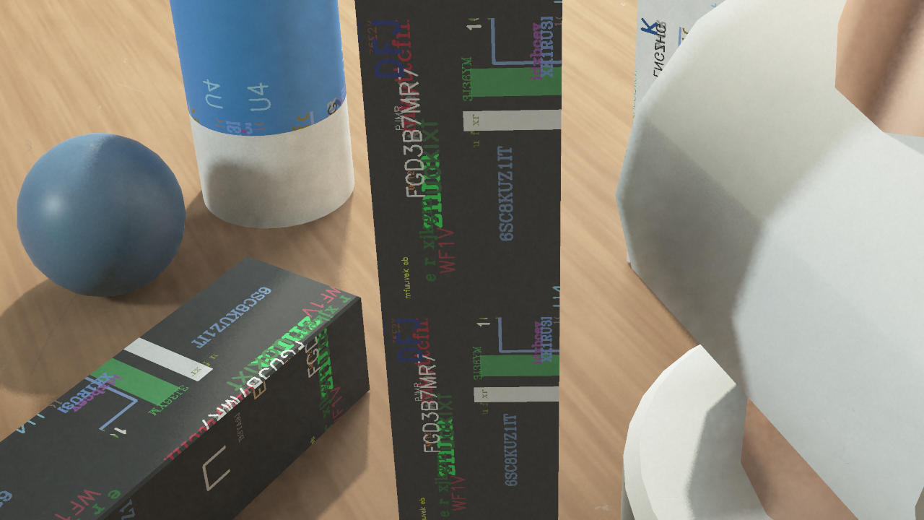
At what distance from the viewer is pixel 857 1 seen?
0.915ft

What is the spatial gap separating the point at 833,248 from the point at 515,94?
0.07 metres

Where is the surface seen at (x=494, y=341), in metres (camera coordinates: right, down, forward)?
(0.007, 0.018, 0.287)

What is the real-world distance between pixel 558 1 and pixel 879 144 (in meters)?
0.07

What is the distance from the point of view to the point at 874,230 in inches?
10.07

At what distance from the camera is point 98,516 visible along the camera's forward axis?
12.97 inches

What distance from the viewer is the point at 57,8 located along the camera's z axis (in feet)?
2.25

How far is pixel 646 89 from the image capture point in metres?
0.43

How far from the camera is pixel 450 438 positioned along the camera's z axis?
0.995 feet

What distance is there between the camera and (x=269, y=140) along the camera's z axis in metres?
0.48

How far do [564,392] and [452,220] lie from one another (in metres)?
0.16

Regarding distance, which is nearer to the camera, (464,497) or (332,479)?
(464,497)

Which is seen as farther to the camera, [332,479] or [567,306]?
[567,306]

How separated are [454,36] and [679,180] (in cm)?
8.2

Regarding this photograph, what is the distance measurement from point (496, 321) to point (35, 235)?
0.22m

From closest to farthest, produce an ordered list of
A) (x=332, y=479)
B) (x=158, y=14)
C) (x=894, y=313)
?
(x=894, y=313) < (x=332, y=479) < (x=158, y=14)

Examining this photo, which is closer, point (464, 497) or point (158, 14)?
point (464, 497)

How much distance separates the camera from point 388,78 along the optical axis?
9.93 inches

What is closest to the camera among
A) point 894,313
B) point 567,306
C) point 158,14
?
point 894,313

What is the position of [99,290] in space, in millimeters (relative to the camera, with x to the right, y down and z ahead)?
(-123, 10, 452)

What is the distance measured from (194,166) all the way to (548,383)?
29.1cm

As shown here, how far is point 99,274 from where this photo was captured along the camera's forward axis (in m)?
0.44

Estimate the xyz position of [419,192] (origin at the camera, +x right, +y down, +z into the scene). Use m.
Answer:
(-0.009, -0.013, 0.266)
